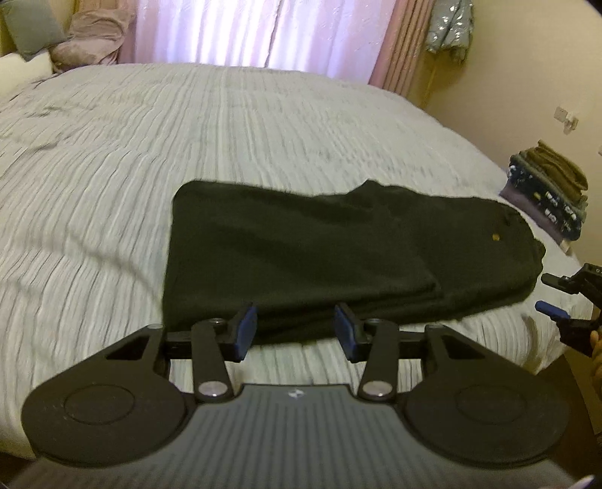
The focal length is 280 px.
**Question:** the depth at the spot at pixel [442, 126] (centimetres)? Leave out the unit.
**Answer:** 110.7

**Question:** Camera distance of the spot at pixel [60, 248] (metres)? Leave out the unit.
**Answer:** 0.222

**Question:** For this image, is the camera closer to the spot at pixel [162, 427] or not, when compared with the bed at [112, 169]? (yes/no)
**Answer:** yes

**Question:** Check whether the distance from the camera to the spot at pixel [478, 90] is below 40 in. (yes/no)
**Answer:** no

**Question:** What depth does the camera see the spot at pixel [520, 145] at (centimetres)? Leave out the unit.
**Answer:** 133.1

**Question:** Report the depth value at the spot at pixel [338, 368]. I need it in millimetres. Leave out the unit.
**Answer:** 211

